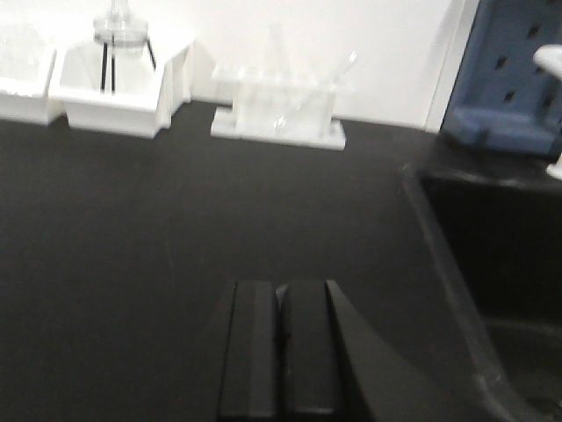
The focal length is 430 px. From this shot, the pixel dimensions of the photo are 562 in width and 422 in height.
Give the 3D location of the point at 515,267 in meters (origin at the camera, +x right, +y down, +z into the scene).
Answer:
(0.390, 0.119, 0.727)

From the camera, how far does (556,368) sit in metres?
0.719

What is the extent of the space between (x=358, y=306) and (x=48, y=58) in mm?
549

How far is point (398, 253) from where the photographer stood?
0.479 metres

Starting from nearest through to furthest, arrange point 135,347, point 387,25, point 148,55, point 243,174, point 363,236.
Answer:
point 135,347
point 363,236
point 243,174
point 148,55
point 387,25

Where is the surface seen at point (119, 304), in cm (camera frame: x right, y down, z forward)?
(-13.6, 9.3, 37.3)

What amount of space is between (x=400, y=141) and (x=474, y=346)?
1.495ft

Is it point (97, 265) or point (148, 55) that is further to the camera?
point (148, 55)

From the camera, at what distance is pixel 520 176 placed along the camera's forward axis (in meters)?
0.688

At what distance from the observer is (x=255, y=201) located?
1.769 feet

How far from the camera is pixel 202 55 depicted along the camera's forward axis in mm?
809

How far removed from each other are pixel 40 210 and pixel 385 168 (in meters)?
0.462

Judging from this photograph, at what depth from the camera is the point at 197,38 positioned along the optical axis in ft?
2.600

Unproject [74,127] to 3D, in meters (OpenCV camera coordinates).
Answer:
(-0.311, -0.103, 0.667)

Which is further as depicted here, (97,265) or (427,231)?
(427,231)

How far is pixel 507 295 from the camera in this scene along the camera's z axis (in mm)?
757

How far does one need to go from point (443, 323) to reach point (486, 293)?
0.420m

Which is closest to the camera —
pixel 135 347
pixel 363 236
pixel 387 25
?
pixel 135 347

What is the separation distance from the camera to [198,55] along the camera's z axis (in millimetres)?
809

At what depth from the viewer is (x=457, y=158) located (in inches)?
28.57

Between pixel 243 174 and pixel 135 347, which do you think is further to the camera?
pixel 243 174

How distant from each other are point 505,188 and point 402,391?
26.57 inches

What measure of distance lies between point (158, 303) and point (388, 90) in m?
0.607
